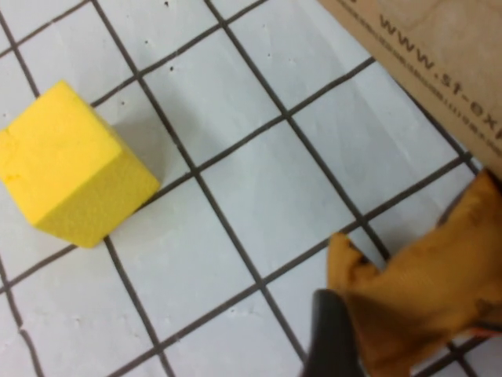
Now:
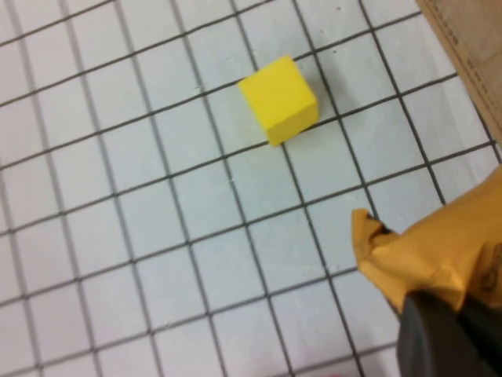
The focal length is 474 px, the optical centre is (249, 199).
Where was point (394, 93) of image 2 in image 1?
[277, 113]
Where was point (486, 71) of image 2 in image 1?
[416, 23]
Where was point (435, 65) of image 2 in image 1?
[334, 54]
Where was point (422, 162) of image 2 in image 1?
[351, 219]
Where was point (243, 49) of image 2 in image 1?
[27, 97]
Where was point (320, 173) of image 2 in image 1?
[179, 277]
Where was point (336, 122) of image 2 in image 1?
[193, 180]
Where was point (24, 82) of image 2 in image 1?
out of view
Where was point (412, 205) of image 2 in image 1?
hidden
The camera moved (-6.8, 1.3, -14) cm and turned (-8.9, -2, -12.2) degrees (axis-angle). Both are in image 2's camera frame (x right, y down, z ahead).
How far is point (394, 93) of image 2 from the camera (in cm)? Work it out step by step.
Same point in image 1: (277, 113)
Lens distortion: small
Without the rotation = (277, 113) rotated by (8.9, 2, 12.2) degrees = (321, 44)
Shift in x = 321 − 394 = -73 px
Pixels from centre = 321 − 249 = 72 px
Depth = (focal length × move right − pixels from centre × move ahead) / shift = (474 × (-6.8) − 72 × (-14)) / (-73) = (-3223.2 − (-1008)) / (-73) = -2215.2 / (-73) = 30.3 cm
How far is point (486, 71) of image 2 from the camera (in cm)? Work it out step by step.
Same point in image 1: (416, 23)
Lens distortion: small
Without the rotation = (416, 23) rotated by (8.9, 2, 12.2) degrees = (492, -24)
Shift in y = -24 − 71 = -95 px
Pixels from centre = -24 − 199 = -223 px
Depth = (focal length × move down − pixels from centre × move ahead) / shift = (474 × 1.3 − (-223) × (-14)) / (-95) = (616.2 − 3122) / (-95) = -2505.8 / (-95) = 26.4 cm
